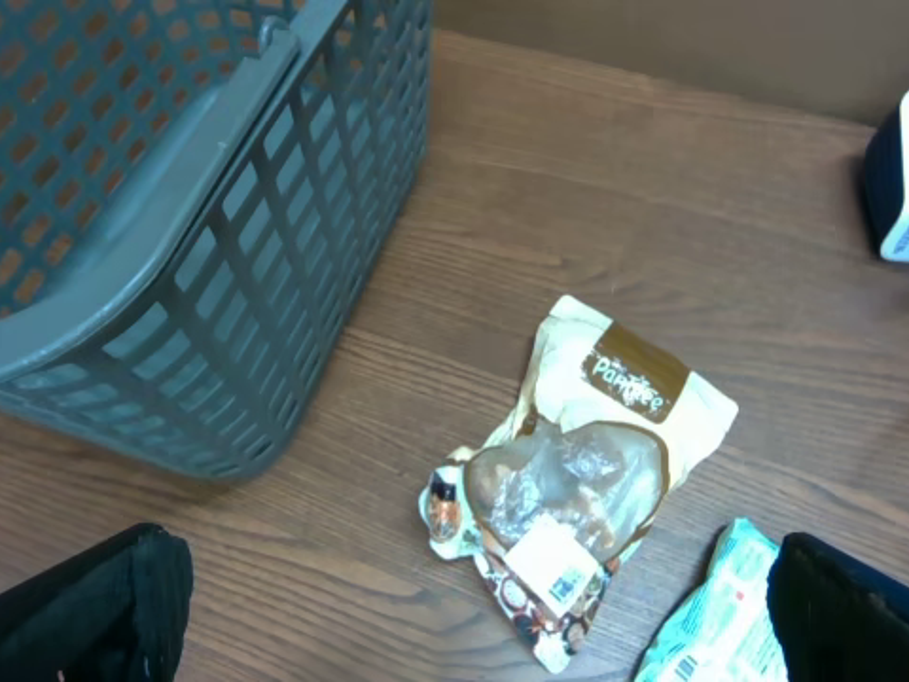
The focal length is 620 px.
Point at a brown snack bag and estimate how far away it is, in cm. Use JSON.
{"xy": [540, 502], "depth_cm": 39.0}
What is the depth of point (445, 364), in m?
0.478
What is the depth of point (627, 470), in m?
0.409
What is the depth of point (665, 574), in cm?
40.4
